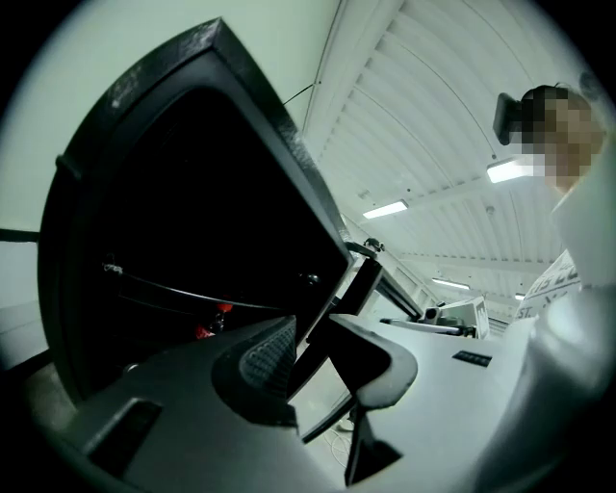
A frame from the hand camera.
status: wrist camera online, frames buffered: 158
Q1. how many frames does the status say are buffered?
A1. the status says 158 frames are buffered.

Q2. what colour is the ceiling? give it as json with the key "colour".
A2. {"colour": "white"}

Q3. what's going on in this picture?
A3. a gripper's fingers reach toward a big dark-framed, black-looking object in a white room with strip lights, while a person wearing something on their head stands off to the right.

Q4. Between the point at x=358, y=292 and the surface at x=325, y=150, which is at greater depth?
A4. The surface at x=325, y=150.

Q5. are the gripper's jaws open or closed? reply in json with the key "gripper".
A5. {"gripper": "open"}

